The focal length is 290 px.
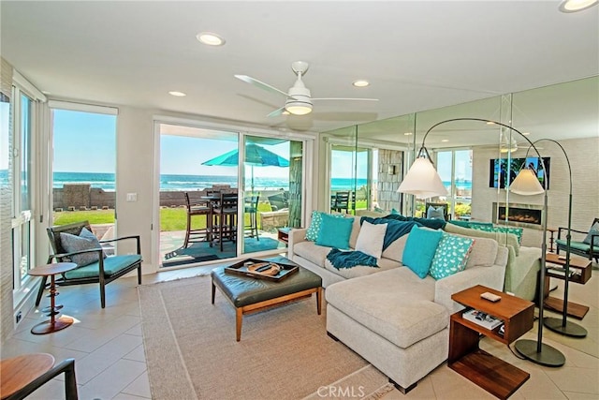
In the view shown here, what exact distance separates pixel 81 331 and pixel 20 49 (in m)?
2.51

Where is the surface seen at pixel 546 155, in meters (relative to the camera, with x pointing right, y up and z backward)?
(2.79, 0.50, -3.23)

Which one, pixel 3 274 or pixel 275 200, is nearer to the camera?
pixel 3 274

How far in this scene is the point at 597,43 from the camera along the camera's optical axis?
2053mm

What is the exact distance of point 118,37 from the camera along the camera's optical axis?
2090 mm

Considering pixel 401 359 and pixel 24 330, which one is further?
pixel 24 330

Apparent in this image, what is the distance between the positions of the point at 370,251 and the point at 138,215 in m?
3.44

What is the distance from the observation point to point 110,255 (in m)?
4.44

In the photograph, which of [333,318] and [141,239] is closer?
[333,318]

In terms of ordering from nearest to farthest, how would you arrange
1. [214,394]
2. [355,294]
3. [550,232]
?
[214,394] < [355,294] < [550,232]

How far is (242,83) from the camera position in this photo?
3.09 metres

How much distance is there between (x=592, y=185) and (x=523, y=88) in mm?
1291

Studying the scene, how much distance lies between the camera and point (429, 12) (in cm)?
171

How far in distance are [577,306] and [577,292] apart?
59cm

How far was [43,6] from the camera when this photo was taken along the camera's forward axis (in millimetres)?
1747

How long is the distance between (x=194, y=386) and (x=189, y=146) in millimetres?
4695

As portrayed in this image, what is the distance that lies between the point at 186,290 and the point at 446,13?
3.86 metres

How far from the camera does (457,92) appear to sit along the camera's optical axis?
3266mm

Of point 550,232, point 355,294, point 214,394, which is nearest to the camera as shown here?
point 214,394

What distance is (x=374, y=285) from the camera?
8.69 feet

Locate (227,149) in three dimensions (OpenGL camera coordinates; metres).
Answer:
(-1.42, 1.00, -5.68)

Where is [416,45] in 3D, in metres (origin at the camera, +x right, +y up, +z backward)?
(0.88, 1.16, -2.14)

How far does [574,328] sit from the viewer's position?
280 cm
